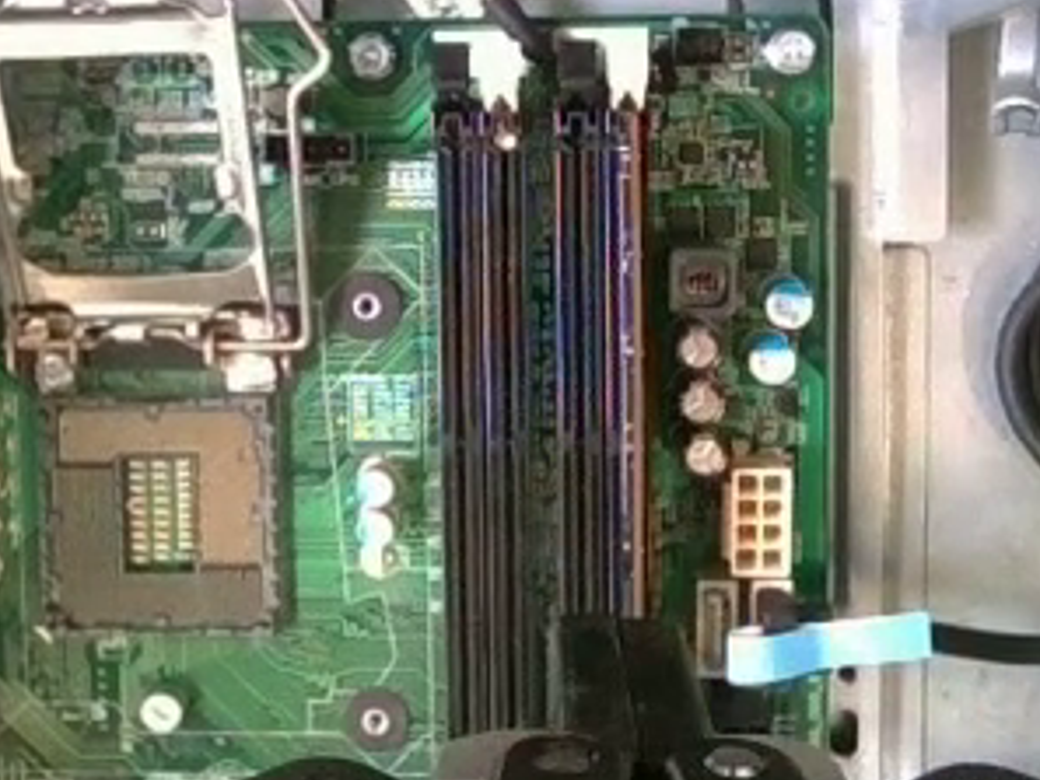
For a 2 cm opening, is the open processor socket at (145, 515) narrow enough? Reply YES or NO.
NO
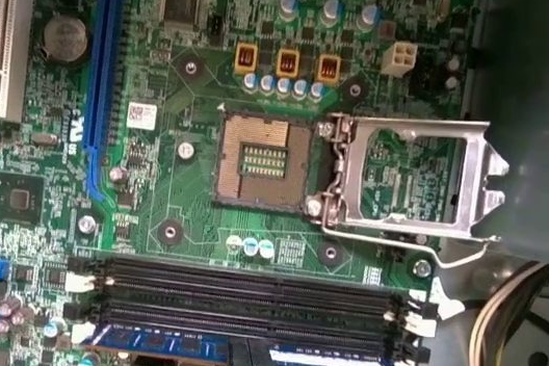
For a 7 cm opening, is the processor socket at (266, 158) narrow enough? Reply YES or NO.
YES
